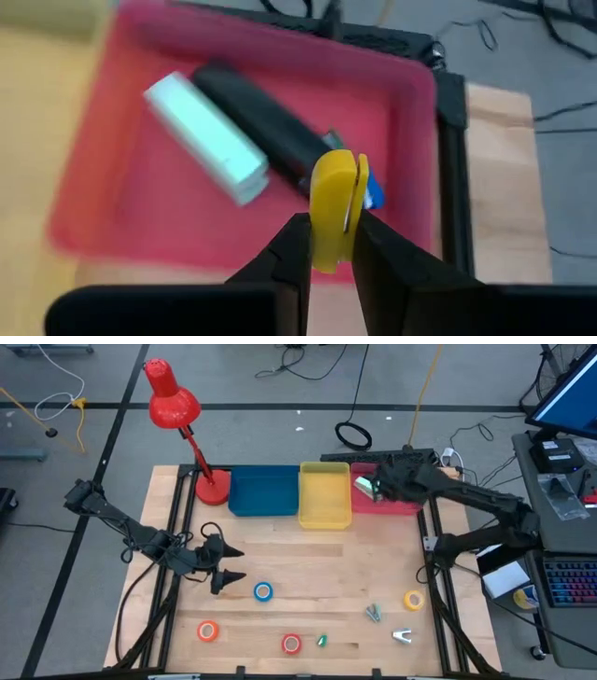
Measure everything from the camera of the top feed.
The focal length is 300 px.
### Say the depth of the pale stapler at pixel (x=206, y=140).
Approx. 0.230 m.

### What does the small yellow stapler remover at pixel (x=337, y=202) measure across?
Approx. 0.015 m.

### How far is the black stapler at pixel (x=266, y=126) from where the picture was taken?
Approx. 0.248 m.

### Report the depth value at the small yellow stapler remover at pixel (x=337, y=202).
Approx. 0.087 m.

